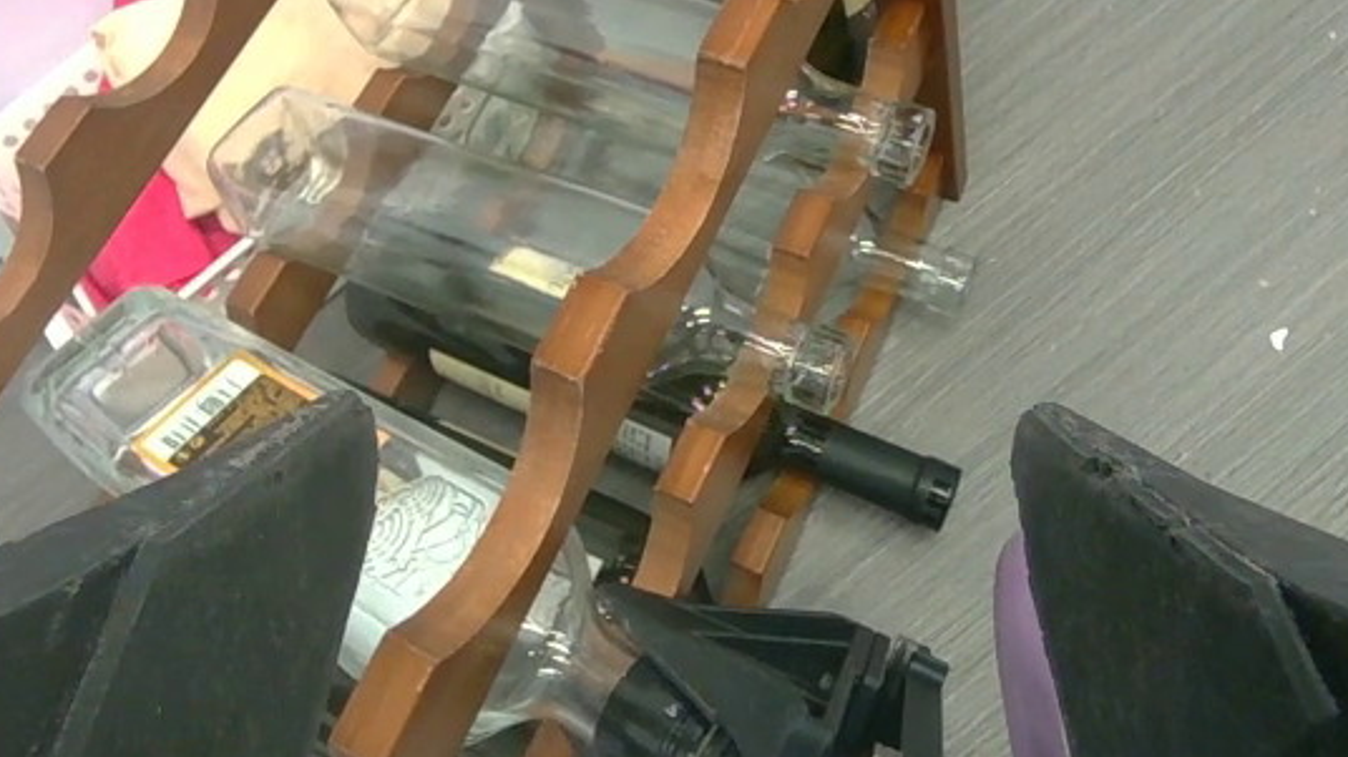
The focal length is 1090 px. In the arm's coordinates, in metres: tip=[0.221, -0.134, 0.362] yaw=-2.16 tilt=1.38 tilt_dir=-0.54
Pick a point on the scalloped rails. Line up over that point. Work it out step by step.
Scalloped rails: at (612, 330)
Going straight down, the gripper lands at: (846, 638)
Gap right in the picture ≈ -0.045 m
Gap up in the picture ≈ 0.062 m
Picture right, in the arm's axes = (cos(yaw), sin(yaw)) = (cos(-2.16), sin(-2.16)) = (-0.556, -0.831)
Picture up, in the arm's axes = (-sin(yaw), cos(yaw)) = (0.831, -0.556)
Move = gap right × picture right + gap up × picture up = -0.045 × (-0.556, -0.831) + 0.062 × (0.831, -0.556) = (0.077, 0.003) m
Target = tip + move = (0.221, -0.134) + (0.077, 0.003) = (0.298, -0.131) m
Length of the move = √(0.077² + 0.003²) = 0.077 m
Lined up already (within 0.02 m)? 0.077 ≥ 0.02, so no
